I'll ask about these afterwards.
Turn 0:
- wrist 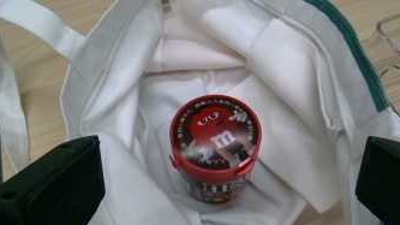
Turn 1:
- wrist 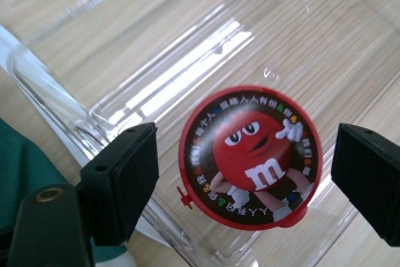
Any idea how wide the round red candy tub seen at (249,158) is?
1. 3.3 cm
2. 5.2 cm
2
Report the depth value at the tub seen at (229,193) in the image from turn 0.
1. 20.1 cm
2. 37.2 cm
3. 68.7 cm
1
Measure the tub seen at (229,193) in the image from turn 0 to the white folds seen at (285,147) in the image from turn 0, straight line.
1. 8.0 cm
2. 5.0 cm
1
